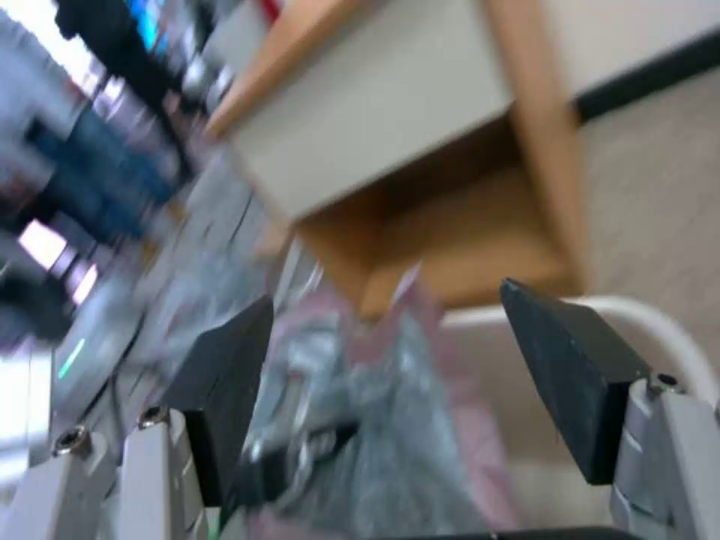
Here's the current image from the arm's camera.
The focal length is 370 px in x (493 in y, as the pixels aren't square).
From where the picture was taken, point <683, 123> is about 56.3cm away.
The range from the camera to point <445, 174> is 74.9cm.
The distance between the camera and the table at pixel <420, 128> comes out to 44.7cm.
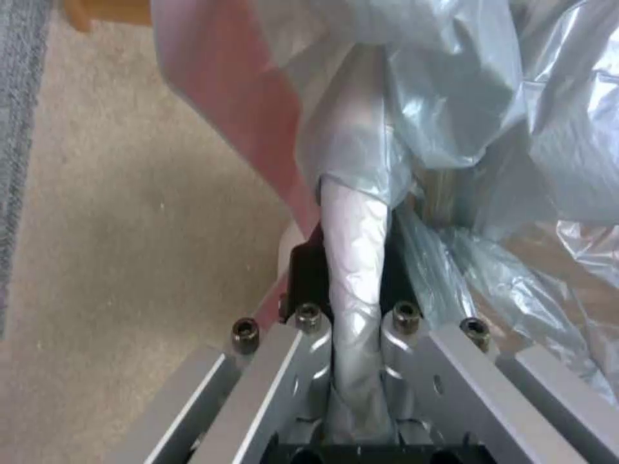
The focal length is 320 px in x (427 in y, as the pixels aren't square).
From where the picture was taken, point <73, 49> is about 36.7cm away.
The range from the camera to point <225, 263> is 35.9cm.
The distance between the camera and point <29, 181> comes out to 33.4cm.
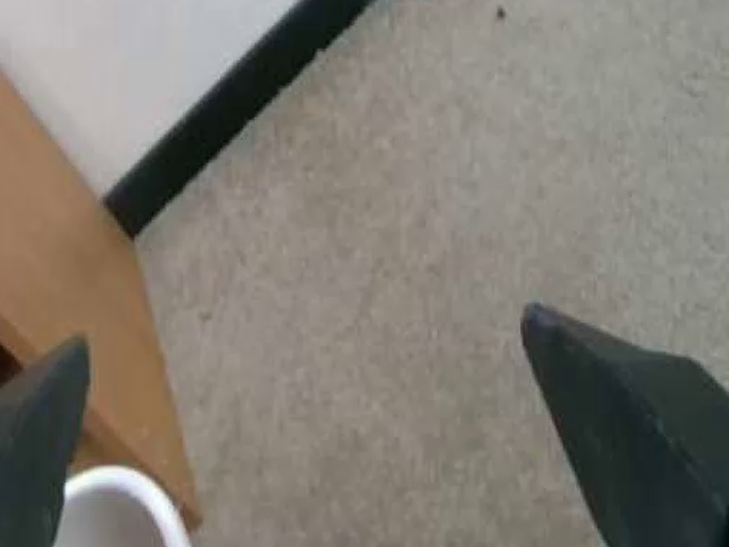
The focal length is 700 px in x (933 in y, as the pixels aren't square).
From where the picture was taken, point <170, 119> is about 74.9cm away.
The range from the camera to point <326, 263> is 63.3cm.
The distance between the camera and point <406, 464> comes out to 50.2cm.
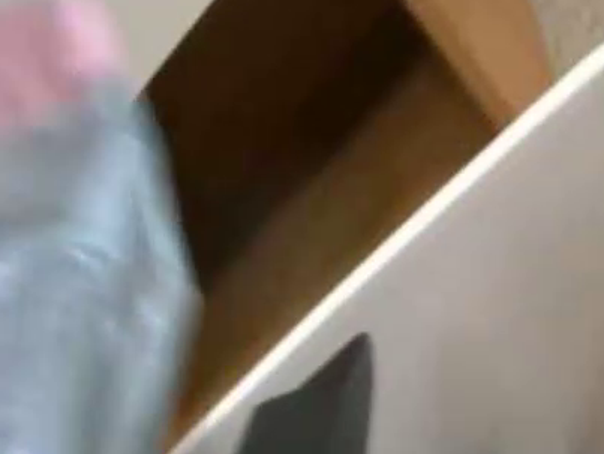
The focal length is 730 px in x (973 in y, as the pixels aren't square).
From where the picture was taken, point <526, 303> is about 20.7cm away.
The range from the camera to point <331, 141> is 70.5cm.
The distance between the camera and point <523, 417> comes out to 23.0cm.
